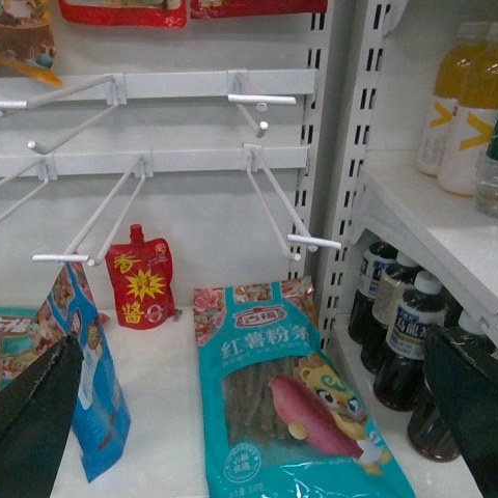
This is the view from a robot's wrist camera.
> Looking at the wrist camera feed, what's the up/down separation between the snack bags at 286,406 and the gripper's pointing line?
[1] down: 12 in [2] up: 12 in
1
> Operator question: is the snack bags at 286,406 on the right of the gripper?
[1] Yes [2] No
1
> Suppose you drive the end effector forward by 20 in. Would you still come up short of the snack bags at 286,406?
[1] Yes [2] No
2
